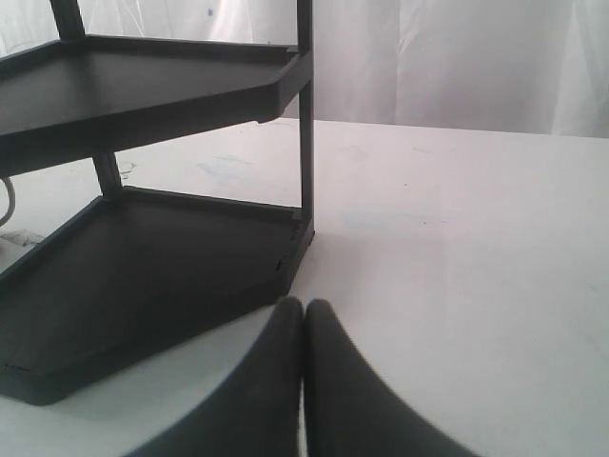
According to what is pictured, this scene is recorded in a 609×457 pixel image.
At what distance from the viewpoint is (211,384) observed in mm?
299

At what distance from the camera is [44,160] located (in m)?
0.251

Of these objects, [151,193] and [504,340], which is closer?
[504,340]

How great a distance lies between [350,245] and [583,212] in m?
0.238

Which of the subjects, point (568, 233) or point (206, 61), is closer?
point (206, 61)

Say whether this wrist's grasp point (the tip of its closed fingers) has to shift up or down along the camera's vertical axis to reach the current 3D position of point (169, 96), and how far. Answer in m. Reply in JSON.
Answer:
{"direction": "up", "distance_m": 0.099}

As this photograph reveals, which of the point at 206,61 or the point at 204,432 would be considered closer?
the point at 204,432

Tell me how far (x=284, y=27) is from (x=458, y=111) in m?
0.310

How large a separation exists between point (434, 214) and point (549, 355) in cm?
18.8

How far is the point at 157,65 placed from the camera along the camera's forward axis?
1.202 feet

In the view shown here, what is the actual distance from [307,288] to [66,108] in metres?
0.227

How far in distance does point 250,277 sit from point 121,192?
213mm

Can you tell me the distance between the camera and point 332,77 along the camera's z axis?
2.505ft

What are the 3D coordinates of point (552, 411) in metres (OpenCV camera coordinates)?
(0.154, 0.125, 0.292)

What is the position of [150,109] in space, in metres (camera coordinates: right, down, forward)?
(-0.085, -0.056, 0.263)

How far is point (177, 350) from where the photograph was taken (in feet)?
1.141

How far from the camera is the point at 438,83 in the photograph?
71.5 cm

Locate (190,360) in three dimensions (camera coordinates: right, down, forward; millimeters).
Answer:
(-81, 109, 339)

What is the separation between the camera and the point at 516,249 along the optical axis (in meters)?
0.427

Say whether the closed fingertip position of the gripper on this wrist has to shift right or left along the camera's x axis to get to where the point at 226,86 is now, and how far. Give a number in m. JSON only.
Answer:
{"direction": "left", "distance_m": 0.047}

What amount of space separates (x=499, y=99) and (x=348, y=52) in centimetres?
23.7

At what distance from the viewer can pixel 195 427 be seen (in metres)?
0.064

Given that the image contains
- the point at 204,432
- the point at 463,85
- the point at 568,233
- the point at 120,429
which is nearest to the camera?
the point at 204,432

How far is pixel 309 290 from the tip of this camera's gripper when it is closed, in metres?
0.280

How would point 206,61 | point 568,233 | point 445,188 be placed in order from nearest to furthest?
point 206,61
point 568,233
point 445,188

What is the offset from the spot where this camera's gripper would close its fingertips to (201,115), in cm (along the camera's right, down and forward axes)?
(-5.9, -8.7, 15.5)

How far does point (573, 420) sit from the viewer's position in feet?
0.941
